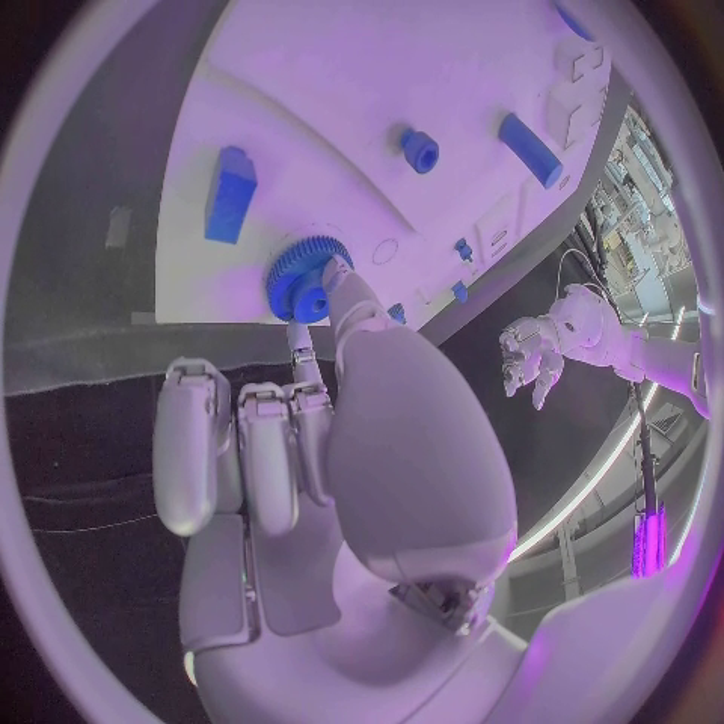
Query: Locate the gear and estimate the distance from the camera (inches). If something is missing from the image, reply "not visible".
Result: (308, 276), 4.6 inches
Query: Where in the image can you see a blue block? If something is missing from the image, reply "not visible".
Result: (228, 195)
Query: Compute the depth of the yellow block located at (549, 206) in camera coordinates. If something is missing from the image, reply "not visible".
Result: not visible
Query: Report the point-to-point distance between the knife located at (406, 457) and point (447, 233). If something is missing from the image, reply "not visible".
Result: not visible
